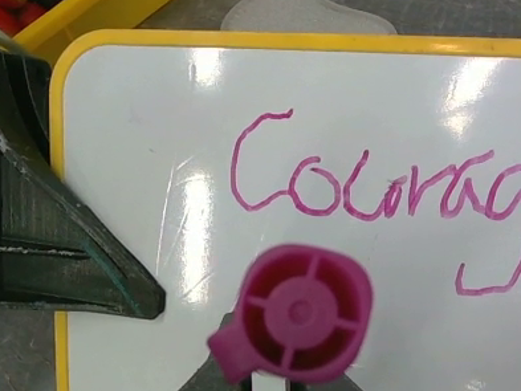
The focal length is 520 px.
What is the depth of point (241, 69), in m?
0.189
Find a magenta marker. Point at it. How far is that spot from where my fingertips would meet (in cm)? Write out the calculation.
Where the fingertips would meet: at (272, 330), depth ≈ 14.9 cm
Magenta marker: at (298, 326), depth ≈ 6.7 cm
Ahead = object depth - fingertip depth = 6.7 - 14.9 = -8.2 cm
Right of the fingertips ≈ 0.5 cm
Down from the fingertips ≈ -1.1 cm
Total distance = √(ahead² + right² + down²) = √((-8.2)² + 0.5² + (-1.1)²) = 8.3 cm
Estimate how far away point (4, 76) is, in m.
0.201
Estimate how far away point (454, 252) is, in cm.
18.3
